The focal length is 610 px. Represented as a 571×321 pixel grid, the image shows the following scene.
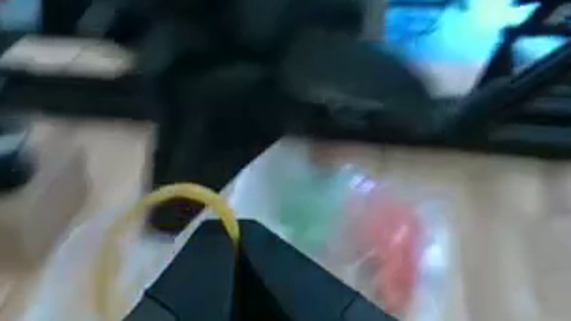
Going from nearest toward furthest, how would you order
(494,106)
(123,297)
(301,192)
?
1. (123,297)
2. (301,192)
3. (494,106)

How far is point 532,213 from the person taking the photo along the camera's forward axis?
51.0cm

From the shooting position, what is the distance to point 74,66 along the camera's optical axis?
697 millimetres

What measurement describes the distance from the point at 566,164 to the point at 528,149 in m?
0.032

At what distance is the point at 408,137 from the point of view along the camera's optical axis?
57.7cm

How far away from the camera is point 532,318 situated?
1.382 ft

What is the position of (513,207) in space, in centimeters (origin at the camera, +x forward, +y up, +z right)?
(51.4, -3.6, 17.5)

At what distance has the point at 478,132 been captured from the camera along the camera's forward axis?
568 mm

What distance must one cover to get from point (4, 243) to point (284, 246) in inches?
15.25

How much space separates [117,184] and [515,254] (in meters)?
0.319

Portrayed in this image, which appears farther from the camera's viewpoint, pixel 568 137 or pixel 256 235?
pixel 568 137

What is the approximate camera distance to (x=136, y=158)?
562 mm

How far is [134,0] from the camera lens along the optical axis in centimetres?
21.9

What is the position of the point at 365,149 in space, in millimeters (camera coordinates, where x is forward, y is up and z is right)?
(580, 11, 70)

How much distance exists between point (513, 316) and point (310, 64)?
0.927 ft

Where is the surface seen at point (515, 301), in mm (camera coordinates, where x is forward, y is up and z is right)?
(433, -92, 148)

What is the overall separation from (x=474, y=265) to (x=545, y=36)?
2312 millimetres

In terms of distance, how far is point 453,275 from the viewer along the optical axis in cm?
45.0

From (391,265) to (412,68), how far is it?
24.8 cm

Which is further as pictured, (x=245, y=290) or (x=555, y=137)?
(x=555, y=137)

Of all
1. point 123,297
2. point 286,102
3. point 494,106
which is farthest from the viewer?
point 494,106

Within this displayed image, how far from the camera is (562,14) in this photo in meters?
2.479

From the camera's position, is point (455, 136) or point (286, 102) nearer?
point (286, 102)
